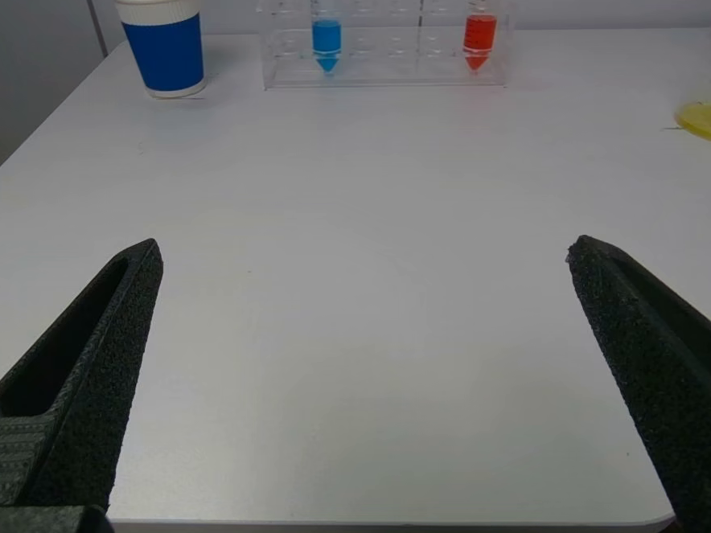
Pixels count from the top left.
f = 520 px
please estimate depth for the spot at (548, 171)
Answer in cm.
39.6 cm
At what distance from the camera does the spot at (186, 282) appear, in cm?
30.2 cm
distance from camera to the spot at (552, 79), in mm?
526 mm
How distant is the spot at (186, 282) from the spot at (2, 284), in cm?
11.3 cm
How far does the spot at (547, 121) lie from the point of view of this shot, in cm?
45.6 cm
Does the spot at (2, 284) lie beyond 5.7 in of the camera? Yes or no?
yes
